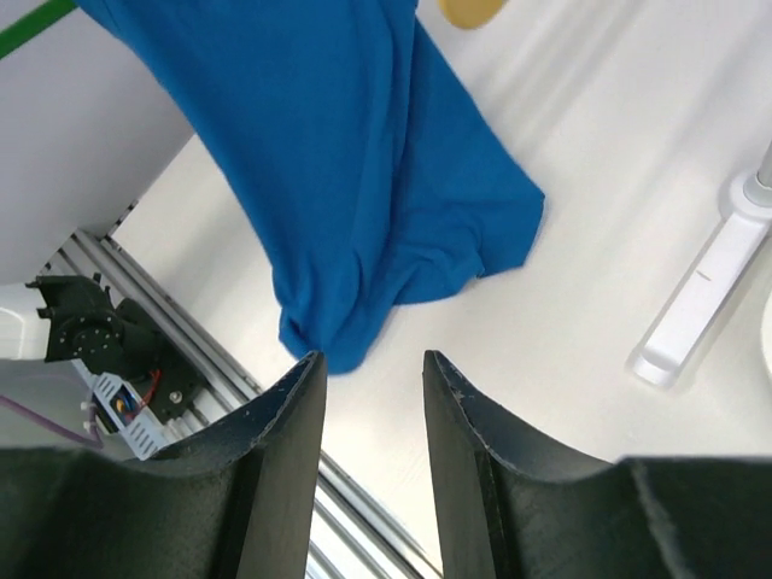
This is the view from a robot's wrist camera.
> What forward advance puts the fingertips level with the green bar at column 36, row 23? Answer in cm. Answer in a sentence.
Along the tool axis, the green bar at column 36, row 23 sits beyond the tool tip by 27.8 cm.
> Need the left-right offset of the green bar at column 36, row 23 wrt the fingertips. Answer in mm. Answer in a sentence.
In the left-right direction, the green bar at column 36, row 23 is displaced from the claw by 242 mm to the left.
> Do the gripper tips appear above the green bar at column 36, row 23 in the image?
No.
